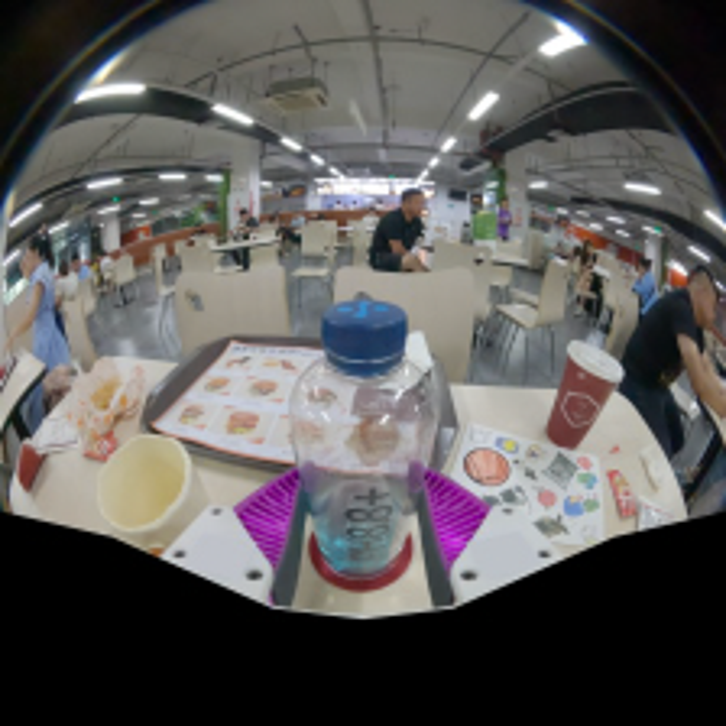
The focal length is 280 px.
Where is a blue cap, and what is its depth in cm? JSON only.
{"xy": [364, 332], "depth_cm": 8.2}
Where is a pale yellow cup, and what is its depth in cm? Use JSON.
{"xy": [140, 487], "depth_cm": 16.1}
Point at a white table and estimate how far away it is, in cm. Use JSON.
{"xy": [520, 416], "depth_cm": 36.2}
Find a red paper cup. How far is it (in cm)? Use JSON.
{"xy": [585, 393], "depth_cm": 25.5}
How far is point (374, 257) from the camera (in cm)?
231.2
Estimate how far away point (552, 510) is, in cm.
21.9
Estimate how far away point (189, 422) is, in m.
0.322
